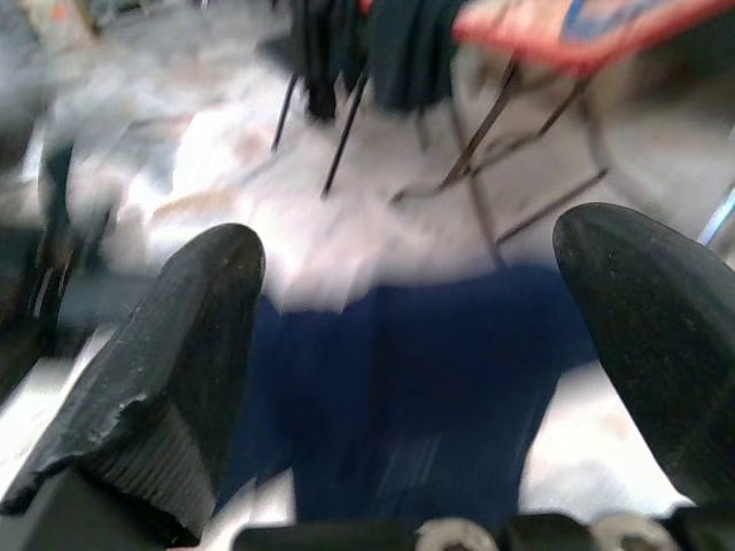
> In the actual world, the surface at <651, 255> is how far from the surface at <307, 67>?
A. 0.341 m
B. 0.208 m
C. 0.559 m
D. 0.915 m
D
> Distance of the surface at <701, 251> relative to the surface at <713, 454>?
A. 0.030 m
B. 0.141 m
C. 0.065 m
A
> Of the surface at <236, 403> and the surface at <307, 67>, which one is farther from the camera?
A. the surface at <307, 67>
B. the surface at <236, 403>
A
